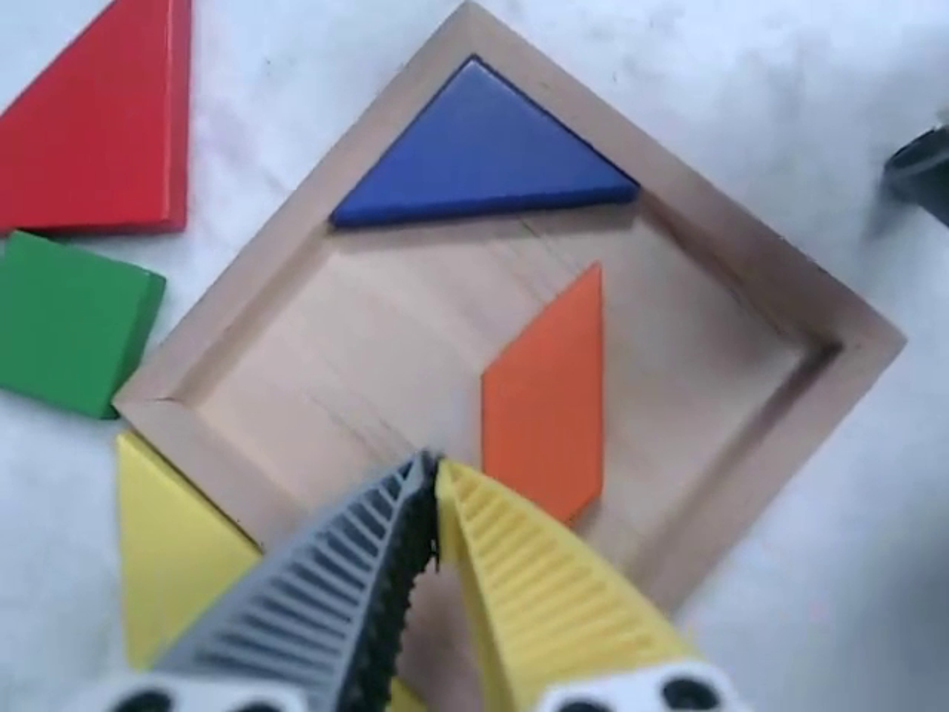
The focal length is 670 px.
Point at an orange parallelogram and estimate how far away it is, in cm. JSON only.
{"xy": [544, 392], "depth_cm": 14.9}
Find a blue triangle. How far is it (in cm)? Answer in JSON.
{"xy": [482, 149], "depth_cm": 14.9}
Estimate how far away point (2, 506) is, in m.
0.160
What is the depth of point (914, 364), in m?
0.147
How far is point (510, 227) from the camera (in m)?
0.155
